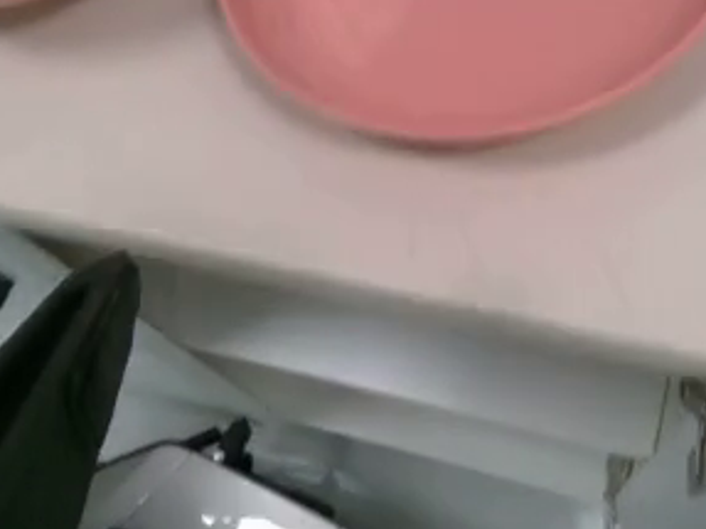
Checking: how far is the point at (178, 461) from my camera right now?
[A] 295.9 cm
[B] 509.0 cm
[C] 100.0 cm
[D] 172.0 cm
C

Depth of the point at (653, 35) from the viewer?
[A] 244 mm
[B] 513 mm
A

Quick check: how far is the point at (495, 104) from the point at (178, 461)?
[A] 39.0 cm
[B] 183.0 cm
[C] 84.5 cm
C

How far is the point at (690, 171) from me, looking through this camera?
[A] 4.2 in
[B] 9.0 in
B

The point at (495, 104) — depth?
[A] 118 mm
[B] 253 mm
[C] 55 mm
B

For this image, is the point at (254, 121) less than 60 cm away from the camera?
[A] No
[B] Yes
B

